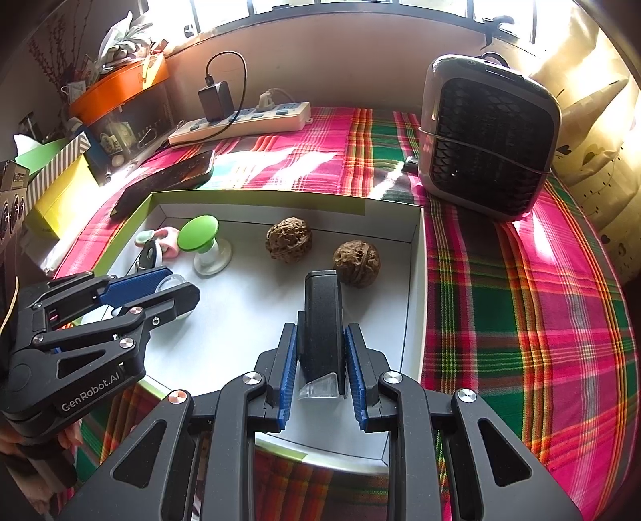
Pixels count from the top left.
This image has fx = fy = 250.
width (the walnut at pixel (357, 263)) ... 2.8 cm.
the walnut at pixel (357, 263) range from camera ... 13.6 cm.
